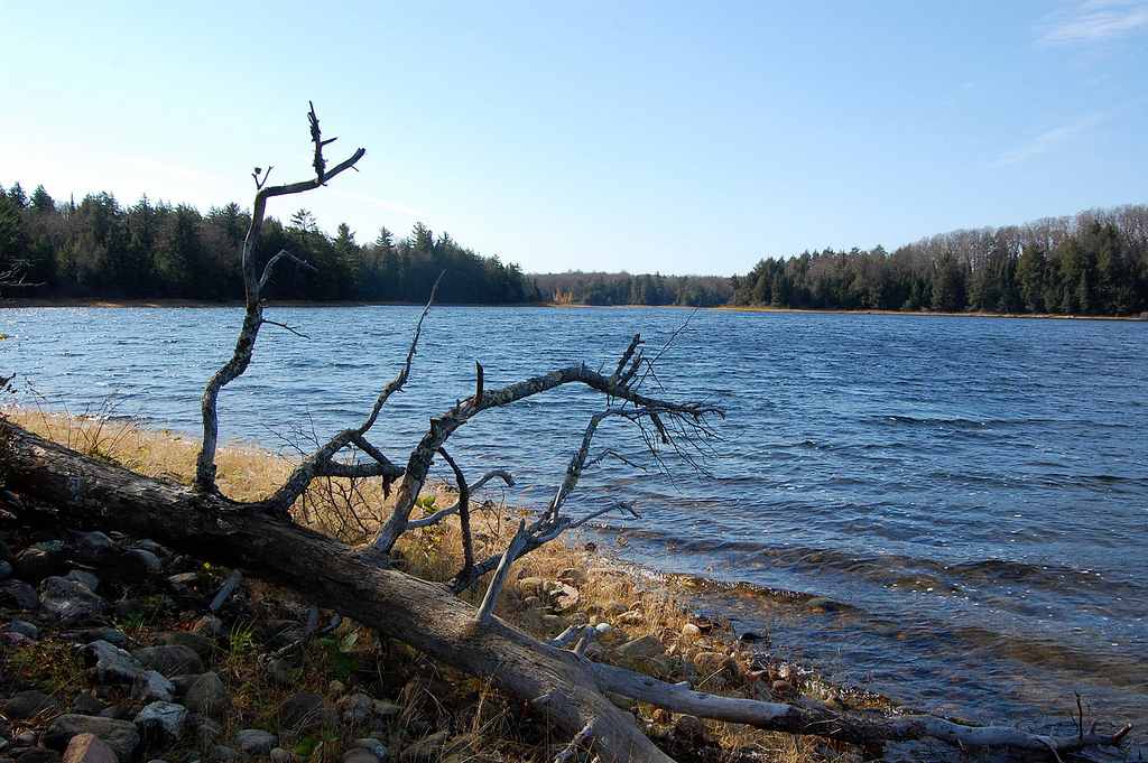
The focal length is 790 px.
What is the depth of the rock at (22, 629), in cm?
389.5
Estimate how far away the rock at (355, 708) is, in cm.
400.0
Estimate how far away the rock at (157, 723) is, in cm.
335.5
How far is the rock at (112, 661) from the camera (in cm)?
369.1
